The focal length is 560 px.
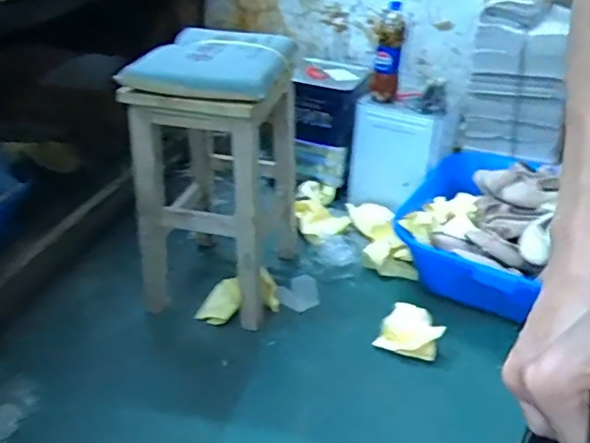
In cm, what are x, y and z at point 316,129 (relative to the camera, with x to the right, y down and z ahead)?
(6.1, -26.7, 162.3)

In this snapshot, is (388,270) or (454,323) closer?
(454,323)

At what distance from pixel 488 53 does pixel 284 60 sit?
777 mm

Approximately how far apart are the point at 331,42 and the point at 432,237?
75.8cm

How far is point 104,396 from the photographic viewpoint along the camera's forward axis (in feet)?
3.44

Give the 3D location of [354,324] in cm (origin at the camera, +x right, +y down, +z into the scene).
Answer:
(13.0, 22.5, 122.9)

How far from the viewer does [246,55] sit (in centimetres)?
105.1

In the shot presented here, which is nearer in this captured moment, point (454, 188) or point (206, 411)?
point (206, 411)

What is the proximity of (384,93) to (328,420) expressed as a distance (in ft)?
2.94

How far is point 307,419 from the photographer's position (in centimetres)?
102.4

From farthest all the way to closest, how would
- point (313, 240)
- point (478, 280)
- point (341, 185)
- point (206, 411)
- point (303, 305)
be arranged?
1. point (341, 185)
2. point (313, 240)
3. point (303, 305)
4. point (478, 280)
5. point (206, 411)

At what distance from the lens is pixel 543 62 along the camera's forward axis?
154.3 centimetres

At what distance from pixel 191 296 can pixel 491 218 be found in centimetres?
75.2

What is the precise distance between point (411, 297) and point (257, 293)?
1.162 feet

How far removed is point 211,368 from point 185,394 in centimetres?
8.2

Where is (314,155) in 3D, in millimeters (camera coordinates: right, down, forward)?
(57, -194, 1666)

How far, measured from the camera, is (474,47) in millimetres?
1621

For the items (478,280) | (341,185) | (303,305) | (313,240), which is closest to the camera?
(478,280)

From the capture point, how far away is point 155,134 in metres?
1.04

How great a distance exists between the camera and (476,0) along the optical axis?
62.40 inches

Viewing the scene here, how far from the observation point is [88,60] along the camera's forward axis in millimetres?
2224

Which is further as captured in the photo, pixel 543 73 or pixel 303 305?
pixel 543 73

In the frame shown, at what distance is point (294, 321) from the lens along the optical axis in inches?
48.57
